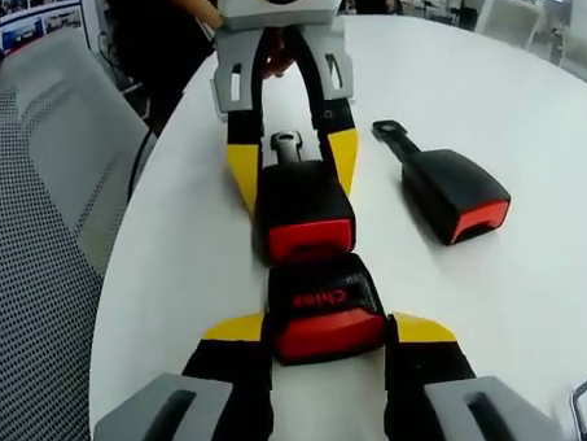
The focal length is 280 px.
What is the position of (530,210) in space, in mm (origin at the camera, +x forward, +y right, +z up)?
(169, 200, 4)

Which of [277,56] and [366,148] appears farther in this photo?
[366,148]

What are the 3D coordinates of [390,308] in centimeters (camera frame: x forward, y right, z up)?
(13.8, 5.2, -4.9)

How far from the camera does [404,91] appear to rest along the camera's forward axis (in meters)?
0.355

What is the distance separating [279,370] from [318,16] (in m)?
0.202

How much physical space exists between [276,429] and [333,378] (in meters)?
0.038

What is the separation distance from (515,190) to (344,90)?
0.180 meters

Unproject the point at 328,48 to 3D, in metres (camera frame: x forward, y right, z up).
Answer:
(0.156, 0.021, 0.114)

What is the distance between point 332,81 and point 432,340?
16.3 centimetres

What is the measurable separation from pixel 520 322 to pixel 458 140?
0.686 feet

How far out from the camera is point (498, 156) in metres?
0.226

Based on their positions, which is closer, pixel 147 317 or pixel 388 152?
pixel 147 317

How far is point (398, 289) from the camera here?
0.477 ft

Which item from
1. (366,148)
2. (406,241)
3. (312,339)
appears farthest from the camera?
(366,148)

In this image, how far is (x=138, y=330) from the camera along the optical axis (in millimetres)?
140

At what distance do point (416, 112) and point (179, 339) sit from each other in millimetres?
344

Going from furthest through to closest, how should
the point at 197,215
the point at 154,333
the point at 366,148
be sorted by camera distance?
the point at 366,148 > the point at 197,215 > the point at 154,333

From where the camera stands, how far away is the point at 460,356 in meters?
0.069

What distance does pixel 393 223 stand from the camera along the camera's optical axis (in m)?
0.180

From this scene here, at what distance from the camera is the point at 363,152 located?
0.809 feet

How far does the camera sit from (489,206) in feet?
0.447

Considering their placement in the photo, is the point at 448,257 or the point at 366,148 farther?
the point at 366,148

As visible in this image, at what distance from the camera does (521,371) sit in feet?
0.303
